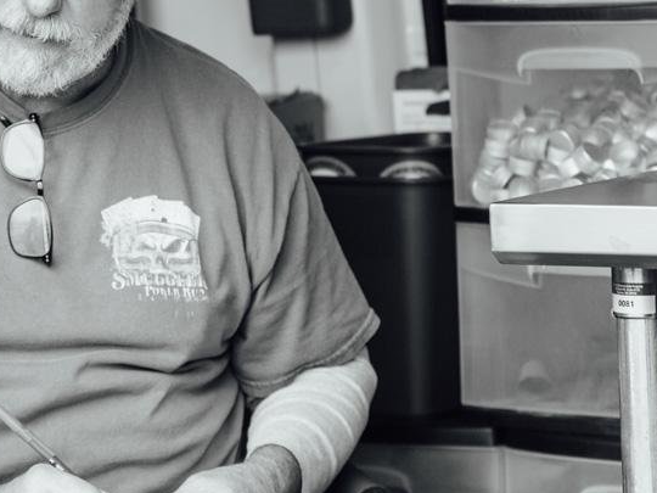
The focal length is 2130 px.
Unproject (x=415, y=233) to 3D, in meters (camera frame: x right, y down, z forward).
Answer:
(0.13, -0.02, 3.17)

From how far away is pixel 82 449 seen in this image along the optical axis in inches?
96.3

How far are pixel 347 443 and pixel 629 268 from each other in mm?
664

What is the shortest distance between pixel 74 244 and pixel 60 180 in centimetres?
8

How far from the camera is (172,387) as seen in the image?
8.26ft

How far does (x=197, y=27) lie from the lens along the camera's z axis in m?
3.87

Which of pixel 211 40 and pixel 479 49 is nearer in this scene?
pixel 479 49

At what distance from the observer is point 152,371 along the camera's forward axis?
2.50 m

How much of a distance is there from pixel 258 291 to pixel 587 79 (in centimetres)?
78

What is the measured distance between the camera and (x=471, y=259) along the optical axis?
3.22 metres

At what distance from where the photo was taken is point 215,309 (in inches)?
99.5

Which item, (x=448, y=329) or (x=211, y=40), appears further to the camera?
(x=211, y=40)

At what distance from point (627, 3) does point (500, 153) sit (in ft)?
0.96

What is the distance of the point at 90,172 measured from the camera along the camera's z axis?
2.51m

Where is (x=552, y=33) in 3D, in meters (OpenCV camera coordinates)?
(0.33, -0.31, 3.13)

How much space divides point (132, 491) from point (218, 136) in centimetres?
45

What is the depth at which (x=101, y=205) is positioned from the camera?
2497mm

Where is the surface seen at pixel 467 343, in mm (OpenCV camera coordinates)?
(207, 145, 3247)

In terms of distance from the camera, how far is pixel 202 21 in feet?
12.7

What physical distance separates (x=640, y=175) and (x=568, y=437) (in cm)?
86
